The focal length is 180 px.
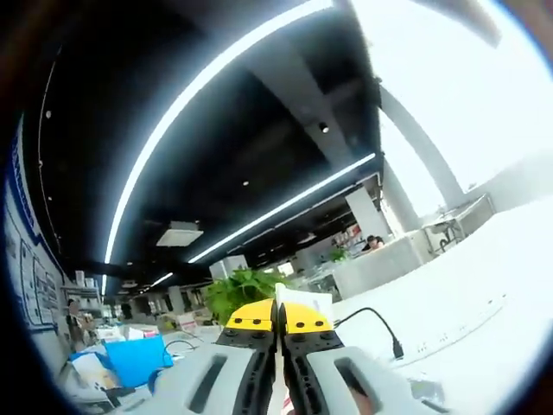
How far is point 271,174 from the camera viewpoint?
128.05 inches

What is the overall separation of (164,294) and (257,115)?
5.82 meters

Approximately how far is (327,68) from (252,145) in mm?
1517

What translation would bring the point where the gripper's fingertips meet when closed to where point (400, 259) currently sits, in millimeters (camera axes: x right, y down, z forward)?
(557, 179, 648)

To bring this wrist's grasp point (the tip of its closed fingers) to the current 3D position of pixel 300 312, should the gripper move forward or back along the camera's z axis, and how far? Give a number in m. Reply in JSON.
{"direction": "back", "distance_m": 0.043}

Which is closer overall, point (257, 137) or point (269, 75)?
point (269, 75)

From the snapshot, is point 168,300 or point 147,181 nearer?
point 147,181

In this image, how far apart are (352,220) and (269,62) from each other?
15.575 ft

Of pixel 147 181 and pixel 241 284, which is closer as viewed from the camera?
pixel 241 284

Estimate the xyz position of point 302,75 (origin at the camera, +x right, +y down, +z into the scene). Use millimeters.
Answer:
(181, -1627, 1713)

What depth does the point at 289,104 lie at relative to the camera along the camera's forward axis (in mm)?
2045

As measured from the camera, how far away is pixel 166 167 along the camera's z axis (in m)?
2.16

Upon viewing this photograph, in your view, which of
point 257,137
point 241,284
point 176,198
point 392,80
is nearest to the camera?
point 241,284

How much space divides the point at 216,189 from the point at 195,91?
2.01m

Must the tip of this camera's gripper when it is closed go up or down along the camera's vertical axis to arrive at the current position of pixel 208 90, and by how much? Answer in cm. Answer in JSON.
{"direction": "up", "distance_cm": 140.3}

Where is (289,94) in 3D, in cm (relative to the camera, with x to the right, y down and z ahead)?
(1.8, -146.1, 191.8)

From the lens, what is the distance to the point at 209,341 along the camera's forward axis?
71.6 centimetres

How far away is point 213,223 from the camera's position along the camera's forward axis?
3909 millimetres

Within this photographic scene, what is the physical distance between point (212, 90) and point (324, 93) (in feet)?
4.73

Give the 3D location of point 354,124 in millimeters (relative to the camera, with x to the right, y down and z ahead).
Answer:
(1161, -1543, 2751)

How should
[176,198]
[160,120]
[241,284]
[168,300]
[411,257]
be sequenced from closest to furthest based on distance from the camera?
[241,284] < [411,257] < [160,120] < [176,198] < [168,300]

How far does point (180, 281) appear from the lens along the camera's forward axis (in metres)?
4.65

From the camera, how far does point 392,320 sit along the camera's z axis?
35.5 centimetres

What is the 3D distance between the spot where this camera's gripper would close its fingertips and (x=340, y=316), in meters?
0.60

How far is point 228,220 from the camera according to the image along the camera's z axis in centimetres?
406.3

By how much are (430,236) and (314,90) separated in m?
2.41

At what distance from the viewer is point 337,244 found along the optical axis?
16.770 feet
